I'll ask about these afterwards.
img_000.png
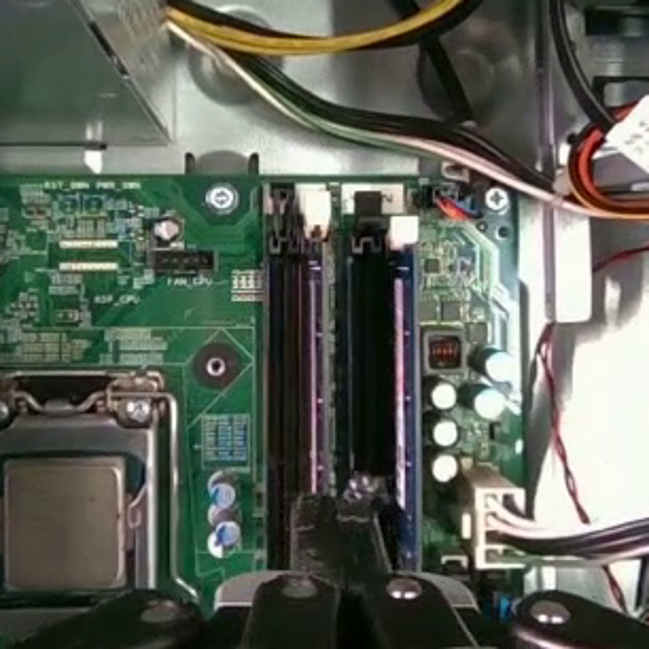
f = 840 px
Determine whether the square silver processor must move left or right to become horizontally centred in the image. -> Right
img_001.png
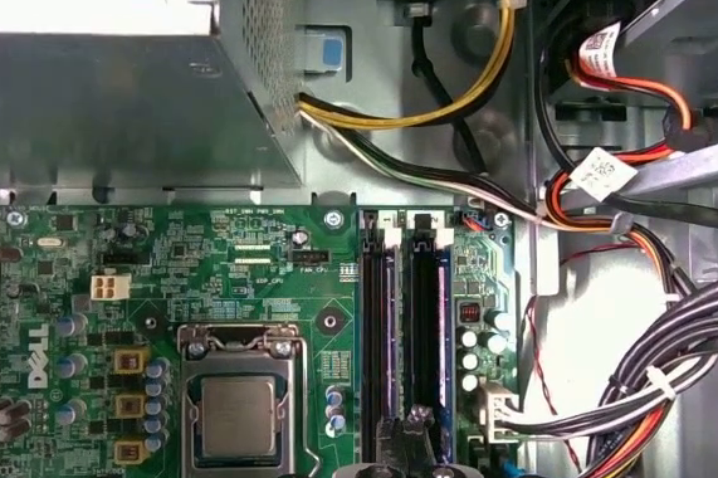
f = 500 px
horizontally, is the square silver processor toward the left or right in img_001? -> Left
